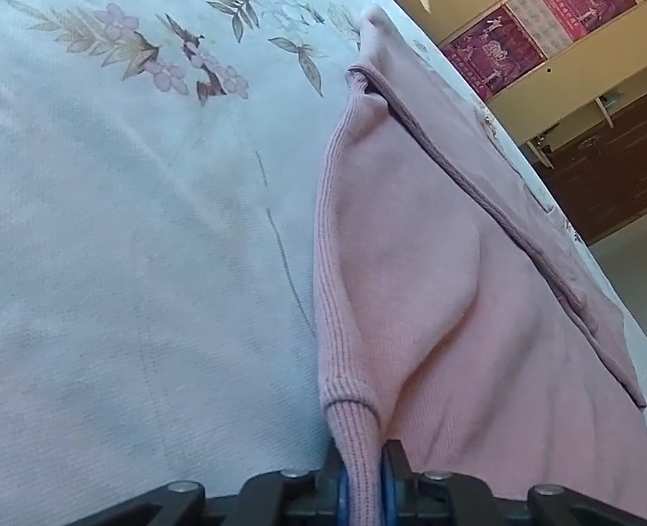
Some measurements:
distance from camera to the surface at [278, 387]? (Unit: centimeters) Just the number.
14.6
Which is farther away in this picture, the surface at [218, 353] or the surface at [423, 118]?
surface at [423, 118]
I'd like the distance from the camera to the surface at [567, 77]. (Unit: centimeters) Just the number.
243.4
